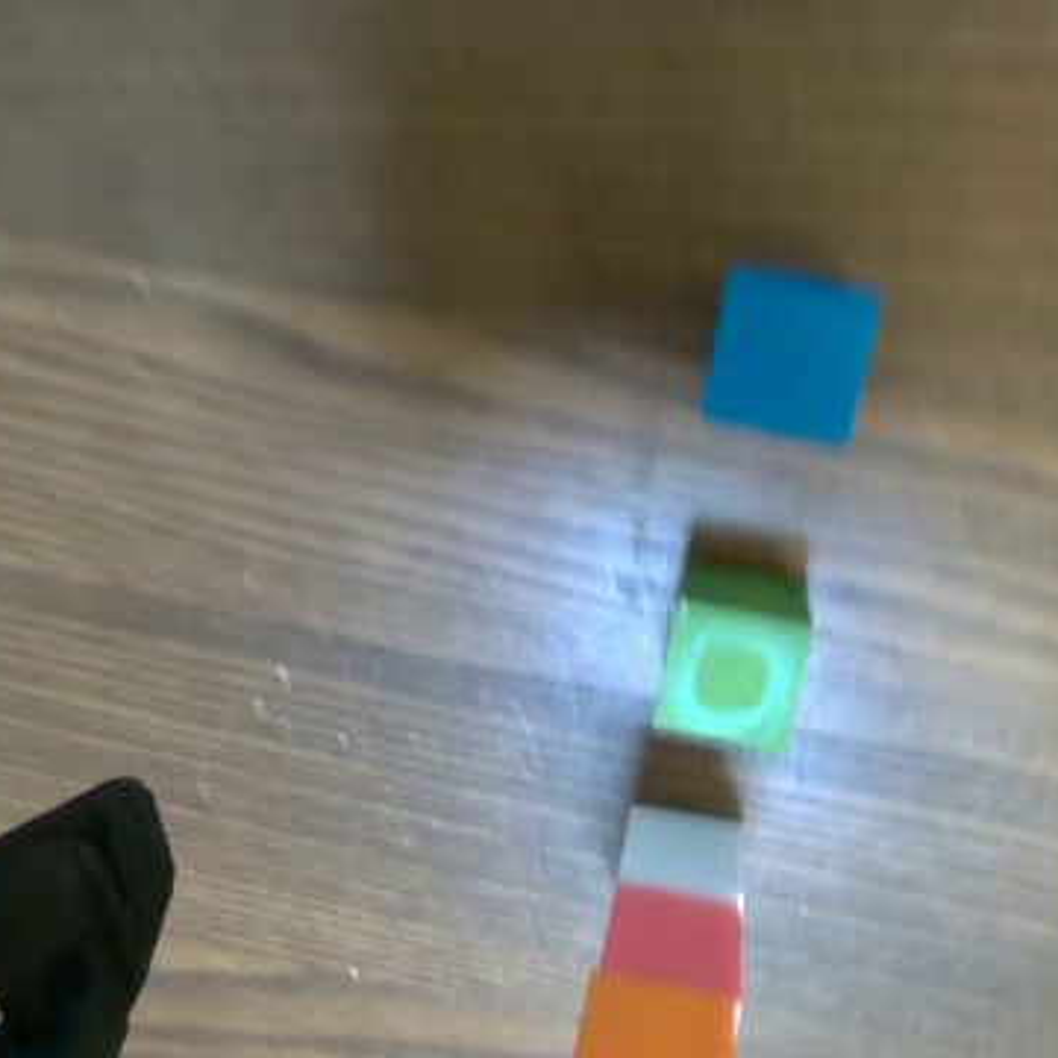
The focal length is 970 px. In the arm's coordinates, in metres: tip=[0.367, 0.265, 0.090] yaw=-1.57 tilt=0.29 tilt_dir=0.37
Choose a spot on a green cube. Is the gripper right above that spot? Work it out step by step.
Green cube: at (742, 618)
Where the gripper would land: (671, 601)
Gap right in the image ≈ 0.013 m
Gap up in the image ≈ -0.001 m
Image right, in the arm's axes = (cos(yaw), sin(yaw)) = (cos(-1.57), sin(-1.57)) = (0.001, -1.000)
Image up, in the arm's axes = (-sin(yaw), cos(yaw)) = (1.000, 0.001)
Move = gap right · image right + gap up · image up = 0.013 · (0.001, -1.000) + (-0.001) · (1.000, 0.001) = (-0.001, -0.013) m
Goal = tip + move = (0.367, 0.265) + (-0.001, -0.013) = (0.366, 0.252) m
Distance to move = √((-0.001)² + (-0.013)²) = 0.013 m
Lined up (within 0.02 m)? 0.013 < 0.02, so yes
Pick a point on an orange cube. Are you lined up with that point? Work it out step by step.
Orange cube: at (636, 1003)
Where the gripper would land: (671, 601)
Gap right in the image ≈ -0.002 m
Gap up in the image ≈ -0.060 m
Image right, in the arm's axes = (cos(yaw), sin(yaw)) = (cos(-1.57), sin(-1.57)) = (0.001, -1.000)
Image up, in the arm's axes = (-sin(yaw), cos(yaw)) = (1.000, 0.001)
Move = gap right · image right + gap up · image up = -0.002 · (0.001, -1.000) + (-0.060) · (1.000, 0.001) = (-0.060, 0.002) m
Goal = tip + move = (0.367, 0.265) + (-0.060, 0.002) = (0.307, 0.267) m
Distance to move = √((-0.060)² + 0.002²) = 0.060 m
Lined up (within 0.02 m)? 0.060 ≥ 0.02, so no
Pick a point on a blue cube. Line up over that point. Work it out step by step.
Blue cube: at (800, 321)
Where the gripper would land: (671, 601)
Gap right in the image ≈ 0.020 m
Gap up in the image ≈ 0.052 m
Image right, in the arm's axes = (cos(yaw), sin(yaw)) = (cos(-1.57), sin(-1.57)) = (0.001, -1.000)
Image up, in the arm's axes = (-sin(yaw), cos(yaw)) = (1.000, 0.001)
Move = gap right · image right + gap up · image up = 0.020 · (0.001, -1.000) + 0.052 · (1.000, 0.001) = (0.052, -0.020) m
Goal = tip + move = (0.367, 0.265) + (0.052, -0.020) = (0.419, 0.245) m
Distance to move = √(0.052² + (-0.020)²) = 0.056 m
Lined up already (within 0.02 m)? 0.056 ≥ 0.02, so no
